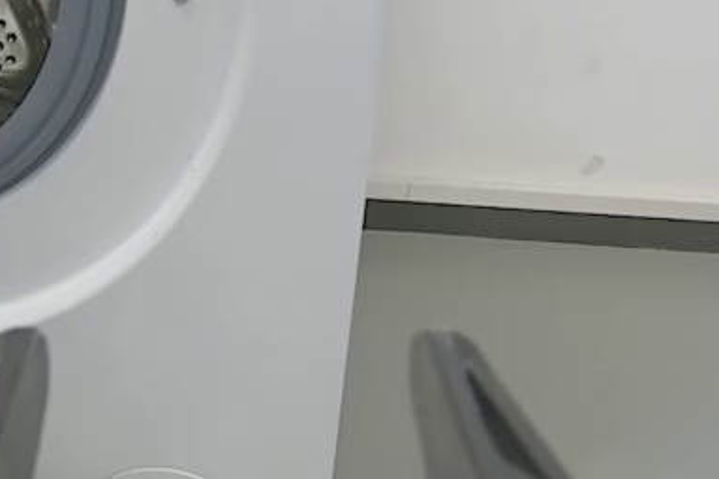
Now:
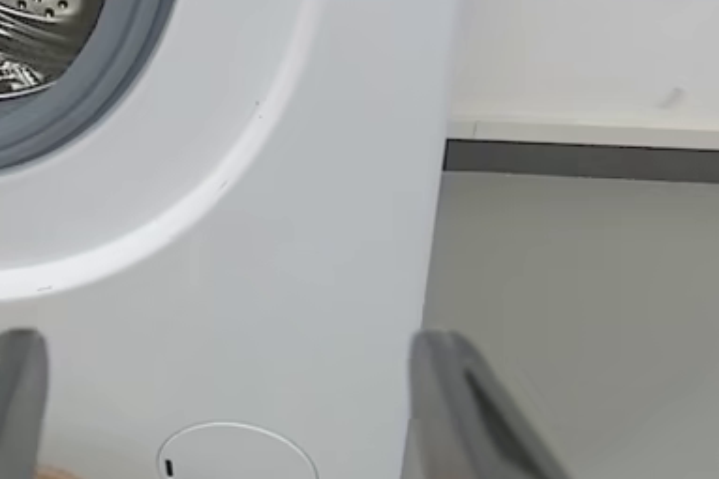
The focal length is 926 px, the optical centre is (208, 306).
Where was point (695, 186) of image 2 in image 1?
[616, 250]
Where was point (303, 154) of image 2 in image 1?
[232, 207]
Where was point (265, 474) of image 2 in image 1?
out of view
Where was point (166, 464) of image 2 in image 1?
out of view
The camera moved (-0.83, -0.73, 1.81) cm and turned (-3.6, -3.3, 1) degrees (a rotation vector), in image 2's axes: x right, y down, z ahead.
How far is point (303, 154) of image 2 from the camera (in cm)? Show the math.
In image 1: (232, 207)
Lens distortion: small
Corrected for the turn = (232, 207) rotated by (3.6, 3.3, -1) degrees = (284, 146)
Parallax in x = 284 − 303 = -19 px
Pixels from centre = 284 − 208 = 76 px
Depth = (focal length × move right − pixels from centre × move ahead) / parallax = (926 × (-0.83) − 76 × 1.81) / (-19) = (-768.58 − 137.56) / (-19) = -906.14 / (-19) = 47.7 cm
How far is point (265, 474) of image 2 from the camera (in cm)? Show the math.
In image 1: out of view, so can't triangulate
Depth by eye ≈ 64.2 cm
